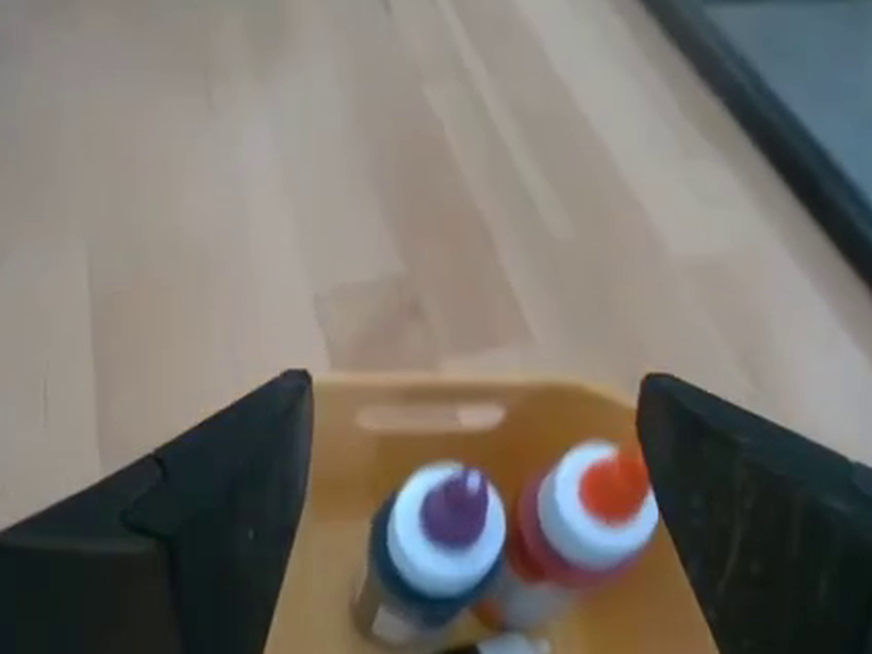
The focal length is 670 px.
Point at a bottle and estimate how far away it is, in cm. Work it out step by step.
Pixel: (583, 525)
Edge pixels: (523, 492), (599, 583)
Size in the image = sqrt((599 - 523)^2 + (583 - 492)^2) = 119 px
True size ≈ 2.9 cm
Depth = focal length * true size / size in the image = 670 * 2.9 / 119 = 16.3 cm
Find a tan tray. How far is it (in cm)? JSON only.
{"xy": [395, 422], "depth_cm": 21.0}
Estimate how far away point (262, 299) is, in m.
0.300
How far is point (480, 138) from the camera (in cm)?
38.2
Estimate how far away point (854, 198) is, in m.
0.379
